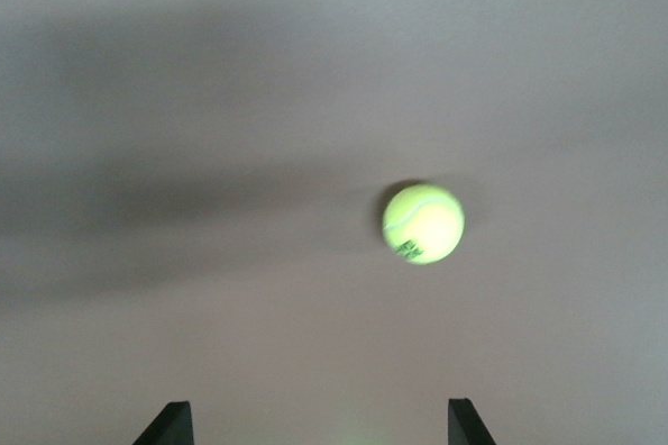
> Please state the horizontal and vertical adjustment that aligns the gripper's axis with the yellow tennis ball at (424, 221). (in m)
right by 0.073 meters, then up by 0.059 meters
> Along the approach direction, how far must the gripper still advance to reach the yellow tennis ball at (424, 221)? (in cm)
19.3 centimeters
